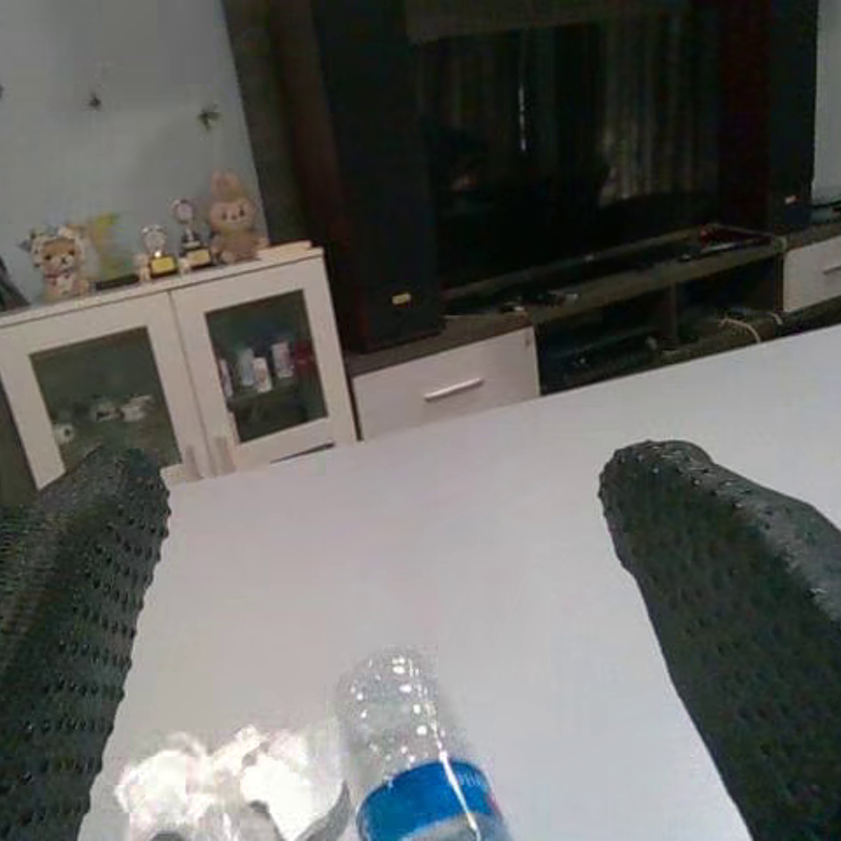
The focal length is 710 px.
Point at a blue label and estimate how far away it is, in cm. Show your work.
Pixel: (437, 792)
Edge pixels: (359, 811), (488, 788)
Size in pixels = sqrt((488 - 359)**2 + (811 - 788)**2) = 131 px
Actual size ~ 4.2 cm
Depth = focal length * actual size / size in pixels = 710 * 4.2 / 131 = 22.8 cm
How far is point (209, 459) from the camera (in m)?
1.358
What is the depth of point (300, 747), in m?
0.326
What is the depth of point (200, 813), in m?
0.293
